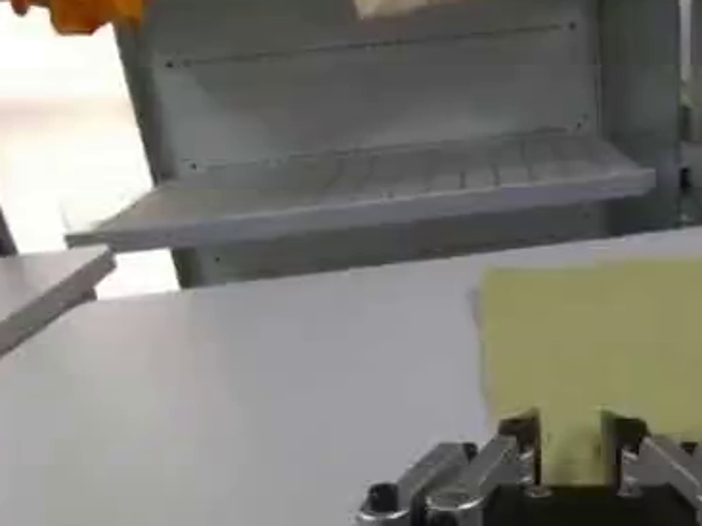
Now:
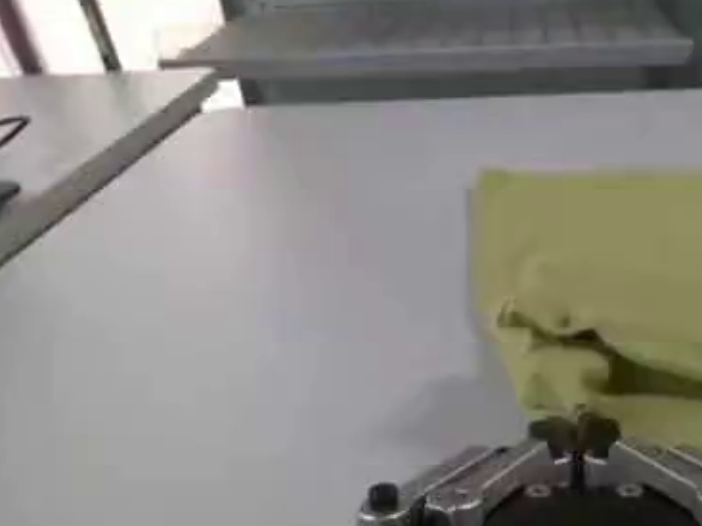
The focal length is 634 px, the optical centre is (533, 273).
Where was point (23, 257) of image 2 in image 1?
out of view
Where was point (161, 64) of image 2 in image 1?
[69, 239]
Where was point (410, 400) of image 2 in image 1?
out of view
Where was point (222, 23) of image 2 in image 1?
[151, 188]
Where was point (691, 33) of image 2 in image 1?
[650, 163]
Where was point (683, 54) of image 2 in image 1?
[645, 183]
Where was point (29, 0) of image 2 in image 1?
out of view
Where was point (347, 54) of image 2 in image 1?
[283, 213]
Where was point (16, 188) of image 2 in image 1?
out of view
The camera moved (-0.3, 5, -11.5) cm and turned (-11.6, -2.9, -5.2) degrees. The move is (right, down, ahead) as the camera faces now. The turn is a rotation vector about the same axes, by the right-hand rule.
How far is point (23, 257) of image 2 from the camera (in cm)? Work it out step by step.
Same point in image 1: out of view, so can't triangulate
Estimated depth ≈ 38.3 cm
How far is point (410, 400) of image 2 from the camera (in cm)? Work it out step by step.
Same point in image 1: out of view, so can't triangulate
Estimated depth ≈ 27.3 cm
